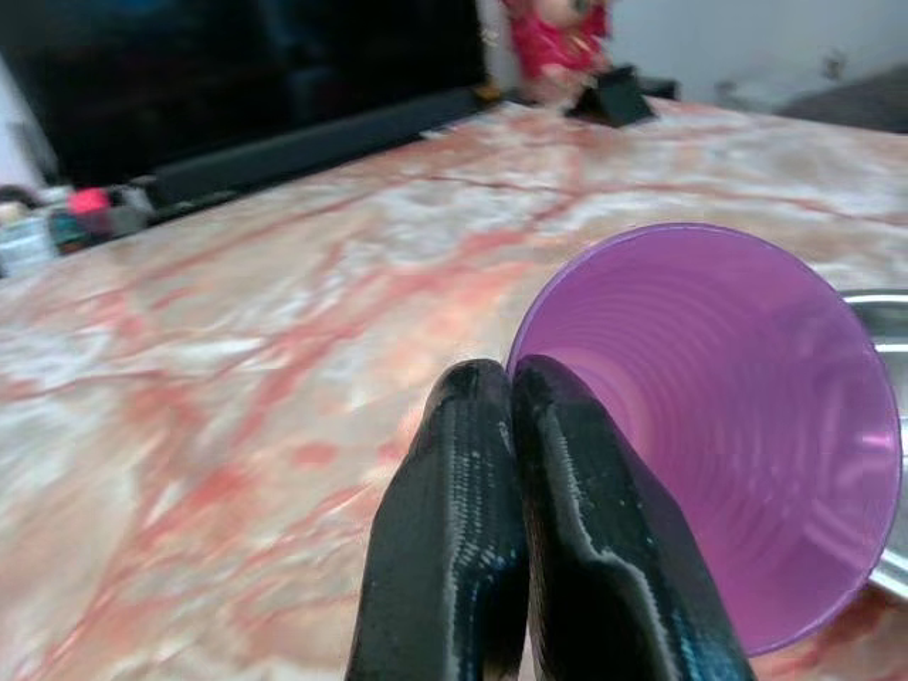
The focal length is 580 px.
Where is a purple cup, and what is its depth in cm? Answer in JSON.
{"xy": [739, 375], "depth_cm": 13.4}
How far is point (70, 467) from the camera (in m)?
0.349
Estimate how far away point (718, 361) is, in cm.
13.7
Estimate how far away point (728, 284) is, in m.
0.119
